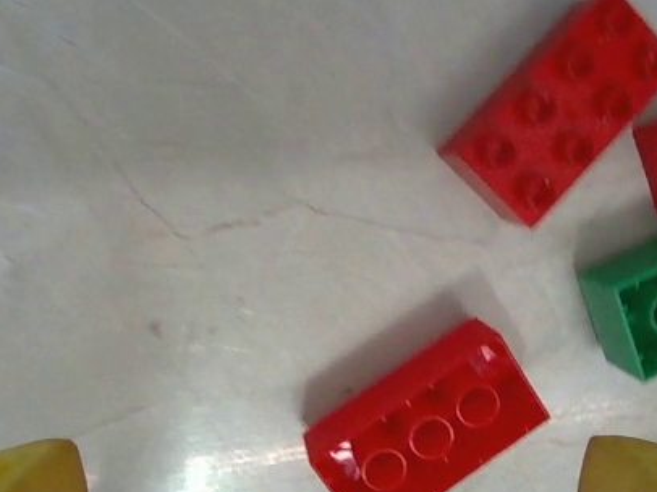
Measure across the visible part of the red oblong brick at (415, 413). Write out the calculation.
Real size ≈ 3.6 cm
Edge pixels: (387, 374), (462, 480)
Size in pixels = sqrt((462 - 387)^2 + (480 - 374)^2) = 130 px
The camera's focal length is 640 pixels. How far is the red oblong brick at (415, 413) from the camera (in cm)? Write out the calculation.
Distance = focal length * real size / size in pixels = 640 * 3.6 / 130 = 17.7 cm
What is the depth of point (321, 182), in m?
0.187
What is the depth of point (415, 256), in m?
0.194
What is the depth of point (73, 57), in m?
0.172
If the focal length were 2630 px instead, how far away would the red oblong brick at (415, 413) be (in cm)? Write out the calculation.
Distance = focal length * real size / size in pixels = 2630 * 3.6 / 130 = 72.8 cm
